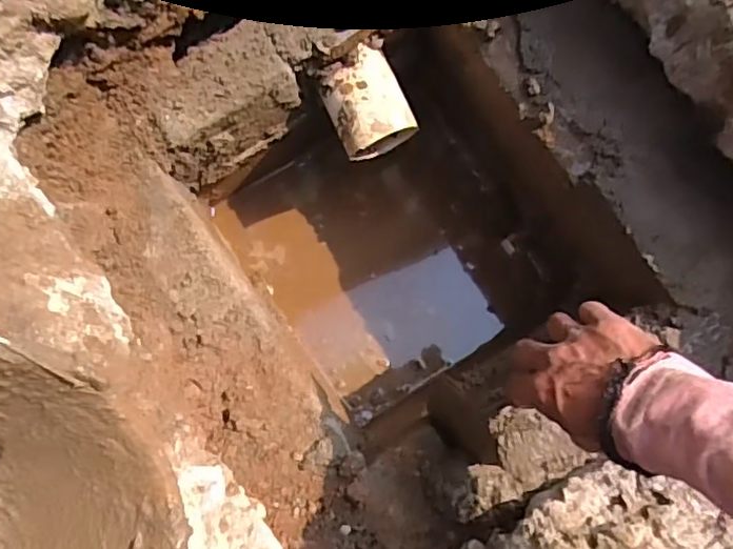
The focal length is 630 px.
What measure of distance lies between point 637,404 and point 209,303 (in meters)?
0.412

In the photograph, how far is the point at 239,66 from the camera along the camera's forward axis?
64.5 cm

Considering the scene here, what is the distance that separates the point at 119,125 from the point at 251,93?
5.48 inches

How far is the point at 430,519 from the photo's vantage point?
59.3cm

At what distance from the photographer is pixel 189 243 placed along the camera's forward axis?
63.5 centimetres

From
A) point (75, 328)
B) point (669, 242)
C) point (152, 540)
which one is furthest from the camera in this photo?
point (669, 242)

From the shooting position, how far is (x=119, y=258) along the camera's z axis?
630 millimetres

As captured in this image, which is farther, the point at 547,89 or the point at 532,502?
the point at 547,89

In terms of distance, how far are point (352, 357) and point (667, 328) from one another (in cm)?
44.9

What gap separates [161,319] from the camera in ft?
2.030

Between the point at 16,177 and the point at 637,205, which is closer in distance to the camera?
the point at 16,177

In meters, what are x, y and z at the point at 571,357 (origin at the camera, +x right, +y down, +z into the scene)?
(0.134, 0.054, 0.410)

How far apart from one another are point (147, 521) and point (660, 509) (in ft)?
1.295

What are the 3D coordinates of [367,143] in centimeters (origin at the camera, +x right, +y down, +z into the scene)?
(0.0, -14.9, 71.3)

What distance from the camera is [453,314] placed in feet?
3.043

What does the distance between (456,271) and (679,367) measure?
1.815 ft

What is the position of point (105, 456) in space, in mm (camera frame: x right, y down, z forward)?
(-158, 111, 379)

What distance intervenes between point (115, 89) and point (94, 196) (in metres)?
0.110

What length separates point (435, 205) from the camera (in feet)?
3.173

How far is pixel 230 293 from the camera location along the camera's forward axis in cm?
62.8

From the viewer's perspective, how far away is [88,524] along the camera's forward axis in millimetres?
397

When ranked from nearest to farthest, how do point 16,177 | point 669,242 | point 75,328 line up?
point 75,328, point 16,177, point 669,242

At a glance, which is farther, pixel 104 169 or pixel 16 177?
pixel 104 169
